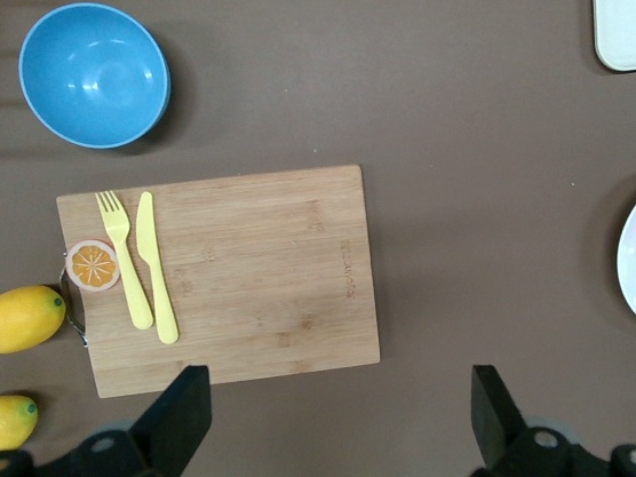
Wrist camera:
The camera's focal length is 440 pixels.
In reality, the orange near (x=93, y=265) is 2 inches wide.
